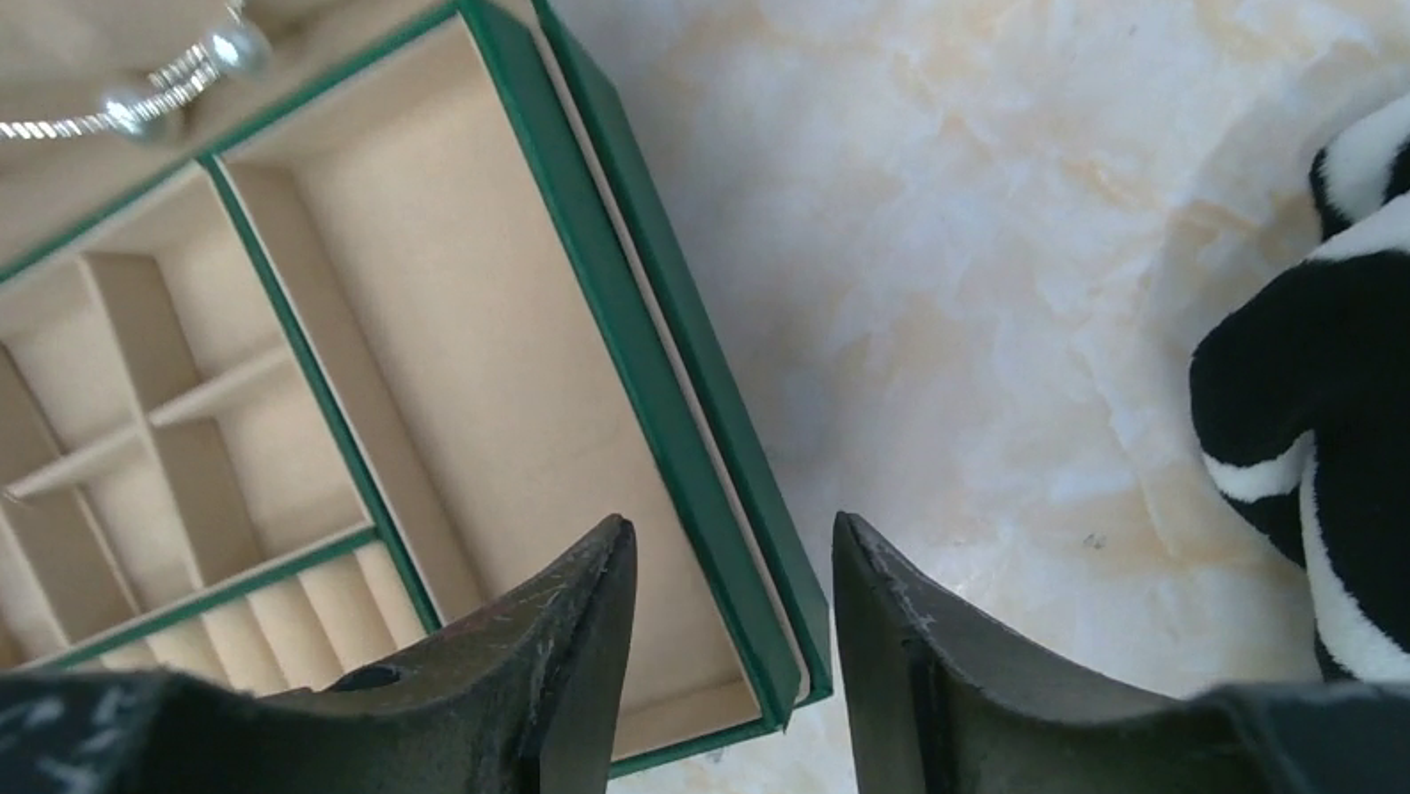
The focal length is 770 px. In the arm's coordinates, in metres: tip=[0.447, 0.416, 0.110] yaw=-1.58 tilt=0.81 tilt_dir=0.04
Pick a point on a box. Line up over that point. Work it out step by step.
Box: at (363, 366)
Where the gripper would land: (738, 514)
Error right in the image ≈ -0.086 m
Error up in the image ≈ 0.031 m
Image right, in the arm's axes = (cos(yaw), sin(yaw)) = (cos(-1.58), sin(-1.58)) = (-0.009, -1.000)
Image up, in the arm's axes = (-sin(yaw), cos(yaw)) = (1.000, -0.009)
Move = error right × image right + error up × image up = -0.086 × (-0.009, -1.000) + 0.031 × (1.000, -0.009) = (0.032, 0.086) m
New position = tip + move = (0.447, 0.416) + (0.032, 0.086) = (0.479, 0.502) m
Length of the move = √(0.032² + 0.086²) = 0.092 m
Lined up before moving (within 0.02 m)? 0.092 ≥ 0.02, so no
